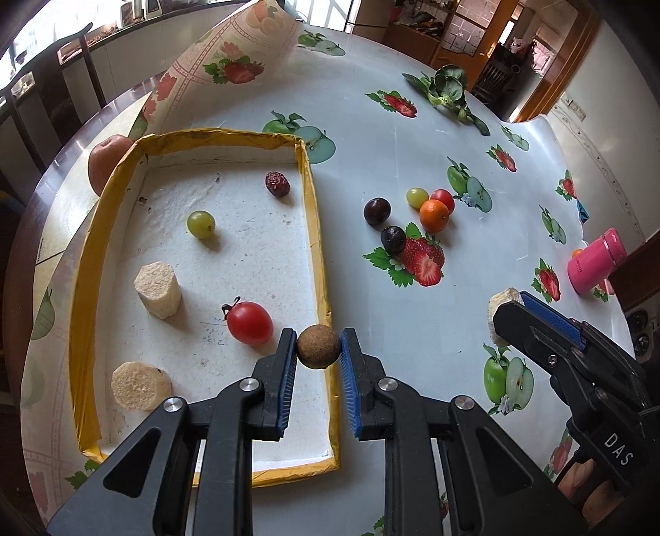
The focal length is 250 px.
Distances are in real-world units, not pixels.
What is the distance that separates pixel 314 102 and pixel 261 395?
0.352 meters

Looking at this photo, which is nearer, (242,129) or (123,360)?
(123,360)

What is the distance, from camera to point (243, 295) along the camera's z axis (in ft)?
0.647

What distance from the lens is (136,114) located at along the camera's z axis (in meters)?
0.331

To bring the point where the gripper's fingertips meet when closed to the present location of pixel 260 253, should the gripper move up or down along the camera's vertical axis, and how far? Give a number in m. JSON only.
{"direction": "up", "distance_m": 0.050}

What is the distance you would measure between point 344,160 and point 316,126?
6.2 centimetres

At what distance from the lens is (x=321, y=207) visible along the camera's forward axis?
0.250 meters

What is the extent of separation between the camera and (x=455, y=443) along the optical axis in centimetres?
5.3

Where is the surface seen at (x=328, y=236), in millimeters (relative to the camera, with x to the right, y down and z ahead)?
(11, -33, 238)

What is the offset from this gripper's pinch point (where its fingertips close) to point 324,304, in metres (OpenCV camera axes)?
(0.005, -0.012, 0.040)

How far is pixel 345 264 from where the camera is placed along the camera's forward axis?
0.750ft

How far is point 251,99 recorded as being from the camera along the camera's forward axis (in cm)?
28.3

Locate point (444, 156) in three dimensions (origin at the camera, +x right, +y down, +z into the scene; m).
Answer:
(0.189, -0.171, 0.316)

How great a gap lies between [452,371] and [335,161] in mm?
257

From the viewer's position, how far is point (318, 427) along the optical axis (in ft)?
0.529

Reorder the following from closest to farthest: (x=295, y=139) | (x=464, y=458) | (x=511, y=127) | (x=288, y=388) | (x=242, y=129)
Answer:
(x=464, y=458), (x=288, y=388), (x=295, y=139), (x=242, y=129), (x=511, y=127)

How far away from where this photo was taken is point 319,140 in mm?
283

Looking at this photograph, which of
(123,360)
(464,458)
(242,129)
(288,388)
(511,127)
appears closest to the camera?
(464,458)

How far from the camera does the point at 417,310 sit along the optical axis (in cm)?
22.1

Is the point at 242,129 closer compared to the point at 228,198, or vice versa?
the point at 228,198

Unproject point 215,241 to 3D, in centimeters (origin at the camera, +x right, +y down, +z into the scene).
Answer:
(-9.0, -2.6, 21.3)

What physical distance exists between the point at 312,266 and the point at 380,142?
0.205 meters

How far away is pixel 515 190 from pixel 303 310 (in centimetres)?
44.2

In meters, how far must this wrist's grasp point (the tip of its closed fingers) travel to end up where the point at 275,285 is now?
0.085

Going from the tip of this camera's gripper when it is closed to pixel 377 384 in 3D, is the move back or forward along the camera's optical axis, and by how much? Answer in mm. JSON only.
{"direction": "back", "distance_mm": 51}

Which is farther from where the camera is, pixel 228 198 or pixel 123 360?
pixel 228 198

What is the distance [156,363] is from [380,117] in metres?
0.392
